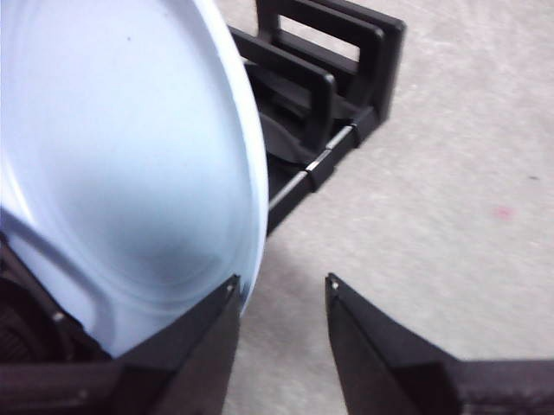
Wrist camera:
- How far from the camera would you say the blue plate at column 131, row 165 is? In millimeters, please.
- Depth: 156 millimeters.
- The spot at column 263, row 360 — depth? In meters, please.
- Close to 0.215 meters.
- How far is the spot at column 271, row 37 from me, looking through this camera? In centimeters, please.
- 30.9 centimeters or so.
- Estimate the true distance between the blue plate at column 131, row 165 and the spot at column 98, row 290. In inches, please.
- It's about 2.7 inches.
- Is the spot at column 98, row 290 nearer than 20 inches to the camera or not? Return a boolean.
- true
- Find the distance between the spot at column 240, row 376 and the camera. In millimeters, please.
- Estimated at 212 millimeters.
